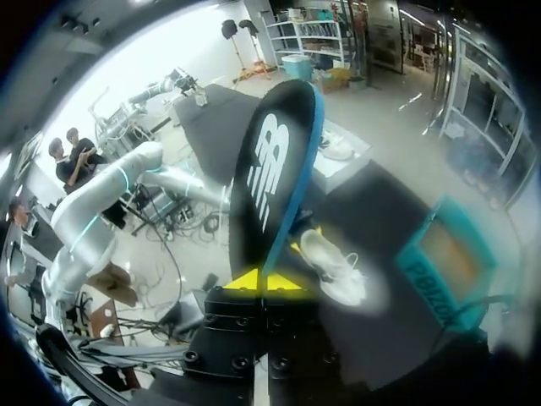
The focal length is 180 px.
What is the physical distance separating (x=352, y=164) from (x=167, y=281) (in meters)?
1.833

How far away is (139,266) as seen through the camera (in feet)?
5.495

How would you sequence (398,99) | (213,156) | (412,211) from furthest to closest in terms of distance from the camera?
(398,99), (213,156), (412,211)

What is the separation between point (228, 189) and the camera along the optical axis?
679 mm

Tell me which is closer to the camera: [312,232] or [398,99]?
[312,232]

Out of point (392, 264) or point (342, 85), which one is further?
point (342, 85)

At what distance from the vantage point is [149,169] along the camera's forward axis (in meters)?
0.541

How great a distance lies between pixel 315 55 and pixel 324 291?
14.422 feet

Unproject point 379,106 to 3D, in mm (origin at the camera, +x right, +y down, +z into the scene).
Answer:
(1863, -1599, 2143)

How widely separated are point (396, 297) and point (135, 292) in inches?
92.08

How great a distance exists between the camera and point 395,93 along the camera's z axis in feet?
7.504

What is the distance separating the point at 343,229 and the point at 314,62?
409.2 cm

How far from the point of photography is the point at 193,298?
1.017m

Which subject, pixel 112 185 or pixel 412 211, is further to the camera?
pixel 412 211

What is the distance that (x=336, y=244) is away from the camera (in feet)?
1.877

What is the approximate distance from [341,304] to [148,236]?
221.6cm

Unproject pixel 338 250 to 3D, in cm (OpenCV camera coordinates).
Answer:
(21.0, 13.0, 46.6)

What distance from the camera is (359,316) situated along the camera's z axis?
42.0cm

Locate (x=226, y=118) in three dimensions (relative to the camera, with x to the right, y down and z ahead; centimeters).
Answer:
(-29.8, -67.8, 126.9)

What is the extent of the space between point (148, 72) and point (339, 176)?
169.67 inches

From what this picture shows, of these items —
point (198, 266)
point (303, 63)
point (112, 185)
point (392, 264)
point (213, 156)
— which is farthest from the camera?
point (303, 63)

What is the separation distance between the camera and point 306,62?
2.686 metres

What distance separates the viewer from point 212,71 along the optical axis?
3.407m
